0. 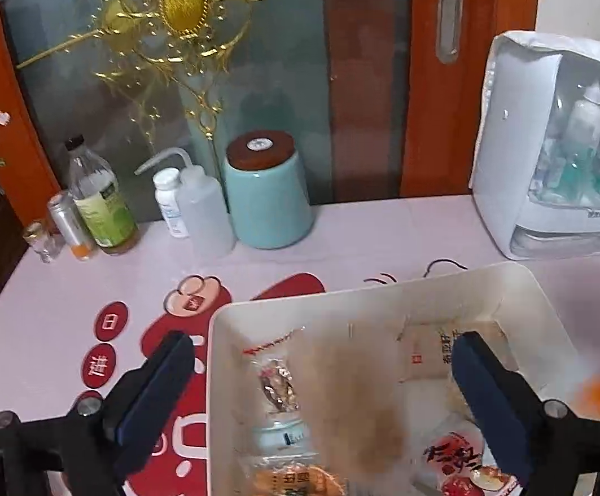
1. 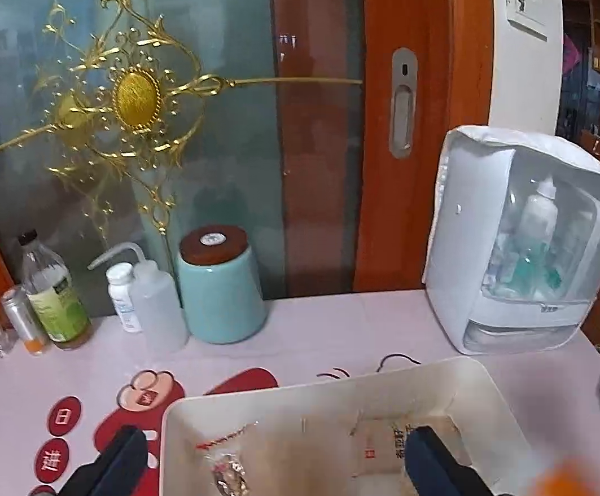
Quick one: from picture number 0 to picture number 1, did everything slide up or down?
Down

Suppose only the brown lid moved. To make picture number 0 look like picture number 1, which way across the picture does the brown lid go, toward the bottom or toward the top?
Toward the bottom

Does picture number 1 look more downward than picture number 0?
No

